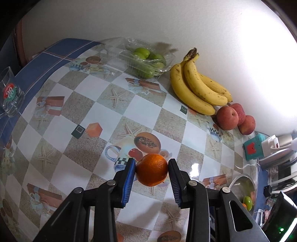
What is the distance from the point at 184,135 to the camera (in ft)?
0.817

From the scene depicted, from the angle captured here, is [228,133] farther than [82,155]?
Yes

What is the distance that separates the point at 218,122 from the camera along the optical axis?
0.305 metres

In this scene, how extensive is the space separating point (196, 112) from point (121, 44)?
1.050 ft

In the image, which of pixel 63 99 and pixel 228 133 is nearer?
pixel 63 99

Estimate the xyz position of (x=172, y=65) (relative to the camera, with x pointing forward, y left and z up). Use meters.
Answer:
(0.283, -0.063, 0.187)

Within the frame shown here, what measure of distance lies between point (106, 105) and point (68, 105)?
88 millimetres

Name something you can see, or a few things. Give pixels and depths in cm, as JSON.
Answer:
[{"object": "orange", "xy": [151, 170], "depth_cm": 11.3}]

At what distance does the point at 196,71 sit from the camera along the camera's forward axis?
0.826 feet

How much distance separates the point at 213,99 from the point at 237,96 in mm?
191

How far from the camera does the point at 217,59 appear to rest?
0.901 ft

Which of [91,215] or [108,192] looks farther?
[91,215]

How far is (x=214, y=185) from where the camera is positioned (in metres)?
0.224

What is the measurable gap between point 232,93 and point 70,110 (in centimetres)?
50.8

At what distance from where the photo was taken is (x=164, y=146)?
22.6 cm

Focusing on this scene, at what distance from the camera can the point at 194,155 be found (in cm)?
23.8

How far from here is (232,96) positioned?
342 millimetres

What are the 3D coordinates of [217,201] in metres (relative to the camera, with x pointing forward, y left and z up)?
(0.060, -0.048, -0.050)
